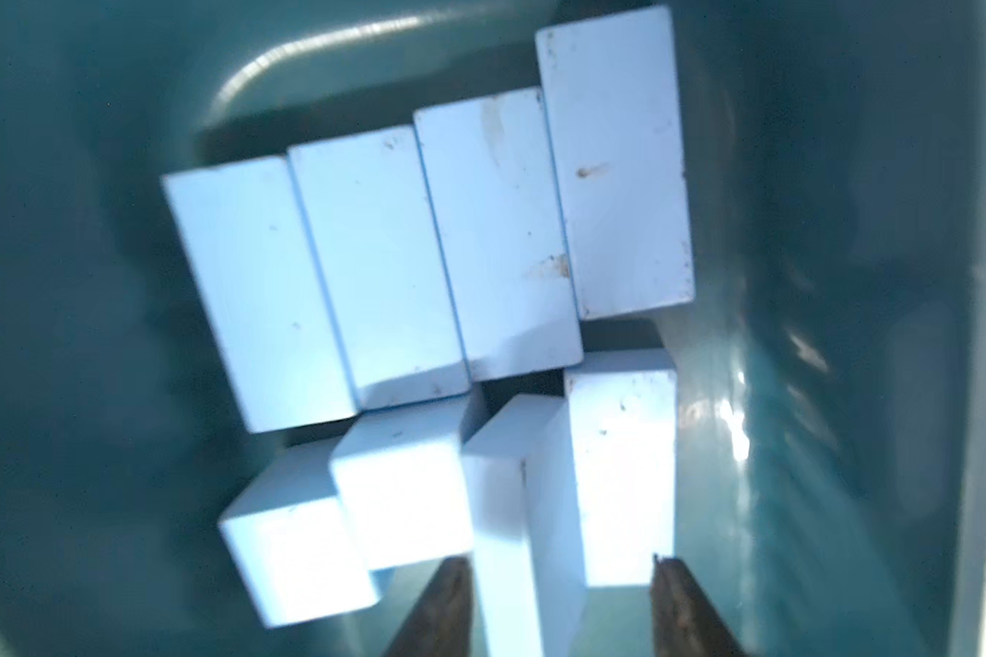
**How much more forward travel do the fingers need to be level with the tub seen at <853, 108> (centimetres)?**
Still 2.4cm.

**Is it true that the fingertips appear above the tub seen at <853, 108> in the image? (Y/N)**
N.

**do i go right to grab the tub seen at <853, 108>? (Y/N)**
Y

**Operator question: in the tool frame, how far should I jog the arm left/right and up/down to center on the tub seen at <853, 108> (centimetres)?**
Shift 4.7cm right and 7.9cm up.

